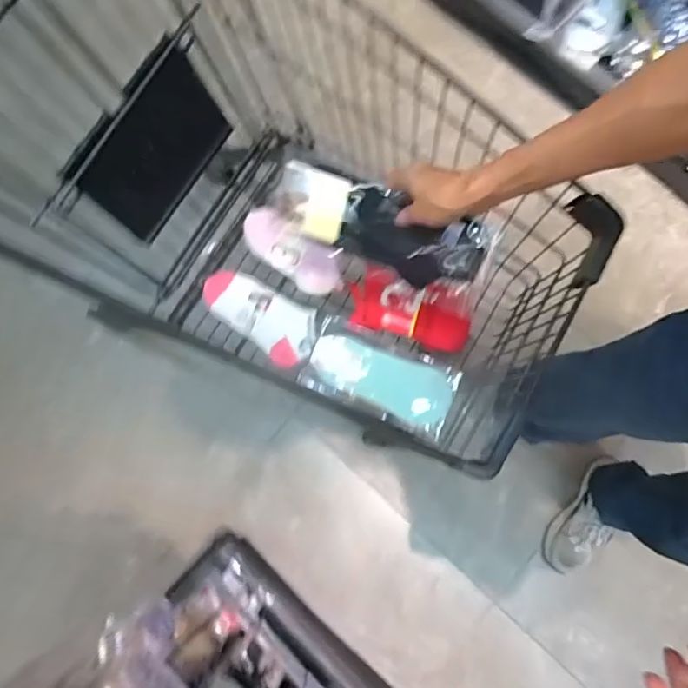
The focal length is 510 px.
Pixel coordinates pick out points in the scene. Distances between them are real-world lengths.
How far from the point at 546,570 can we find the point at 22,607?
1130 millimetres

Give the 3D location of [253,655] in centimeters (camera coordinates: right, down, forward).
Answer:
(-15.4, 53.0, 86.8)

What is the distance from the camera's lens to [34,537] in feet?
3.779

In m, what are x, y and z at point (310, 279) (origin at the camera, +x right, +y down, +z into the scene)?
(-0.050, -0.098, 0.769)

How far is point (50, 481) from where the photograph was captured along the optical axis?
1.216 m

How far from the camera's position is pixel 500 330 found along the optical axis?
743mm

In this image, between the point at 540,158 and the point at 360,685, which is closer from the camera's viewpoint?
the point at 540,158

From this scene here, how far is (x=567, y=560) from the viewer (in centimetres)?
112.9

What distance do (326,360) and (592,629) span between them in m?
0.889

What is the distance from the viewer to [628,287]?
49.35 inches

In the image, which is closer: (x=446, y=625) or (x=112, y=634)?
(x=112, y=634)

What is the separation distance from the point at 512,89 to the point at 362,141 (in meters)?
0.876

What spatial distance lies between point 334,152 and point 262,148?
5.74 inches

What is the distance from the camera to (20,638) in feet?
3.348

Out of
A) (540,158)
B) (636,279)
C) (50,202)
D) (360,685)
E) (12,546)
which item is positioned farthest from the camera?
(636,279)

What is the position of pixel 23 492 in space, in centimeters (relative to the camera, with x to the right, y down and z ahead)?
(-74.5, 34.5, 118.7)

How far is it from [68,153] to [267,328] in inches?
13.20

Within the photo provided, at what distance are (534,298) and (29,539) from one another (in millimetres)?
1179

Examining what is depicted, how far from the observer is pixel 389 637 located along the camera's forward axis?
3.647ft

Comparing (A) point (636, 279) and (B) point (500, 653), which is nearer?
(B) point (500, 653)

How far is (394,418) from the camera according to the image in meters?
0.748

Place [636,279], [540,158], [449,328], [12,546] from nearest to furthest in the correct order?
[540,158] → [449,328] → [12,546] → [636,279]

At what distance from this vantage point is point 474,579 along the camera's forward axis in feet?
3.779
